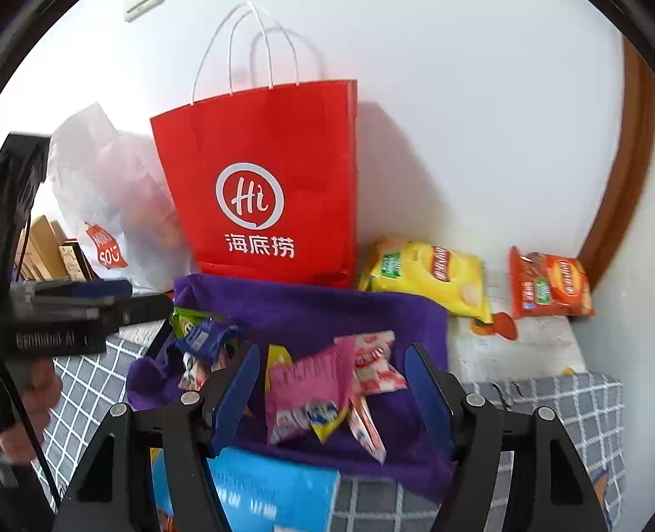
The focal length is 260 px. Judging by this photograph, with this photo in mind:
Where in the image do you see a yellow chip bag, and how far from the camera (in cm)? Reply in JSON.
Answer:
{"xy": [429, 278], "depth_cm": 33.3}

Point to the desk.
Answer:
[553,398]

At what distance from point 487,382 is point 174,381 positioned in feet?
1.21

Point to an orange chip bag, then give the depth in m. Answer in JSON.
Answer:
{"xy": [549, 287], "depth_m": 0.307}

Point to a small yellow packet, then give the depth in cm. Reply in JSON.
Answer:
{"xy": [278, 360], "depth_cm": 23.7}

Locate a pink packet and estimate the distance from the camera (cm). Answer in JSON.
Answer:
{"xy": [310, 389], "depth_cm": 19.8}

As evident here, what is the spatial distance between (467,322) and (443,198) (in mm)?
181

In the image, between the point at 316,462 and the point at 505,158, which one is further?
the point at 505,158

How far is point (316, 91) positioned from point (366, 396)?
0.29 metres

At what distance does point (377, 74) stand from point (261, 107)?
161 mm

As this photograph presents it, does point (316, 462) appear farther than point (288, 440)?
No

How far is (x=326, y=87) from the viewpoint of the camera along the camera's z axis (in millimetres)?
183

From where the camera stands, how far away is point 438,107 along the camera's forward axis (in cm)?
27.2

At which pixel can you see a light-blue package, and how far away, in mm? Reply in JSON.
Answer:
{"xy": [275, 496], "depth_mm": 131}

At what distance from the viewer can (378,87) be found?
0.27 m

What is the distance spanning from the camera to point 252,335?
0.31 metres

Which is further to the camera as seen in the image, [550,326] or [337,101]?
[550,326]

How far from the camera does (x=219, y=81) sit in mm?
276

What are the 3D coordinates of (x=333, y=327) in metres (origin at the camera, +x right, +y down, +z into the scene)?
(0.008, 0.075, 0.317)

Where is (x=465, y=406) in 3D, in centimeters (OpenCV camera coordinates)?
(4.3, 4.3, 6.5)

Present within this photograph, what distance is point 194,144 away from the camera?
0.780ft

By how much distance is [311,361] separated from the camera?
0.22 meters

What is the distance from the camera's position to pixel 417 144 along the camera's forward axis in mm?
311
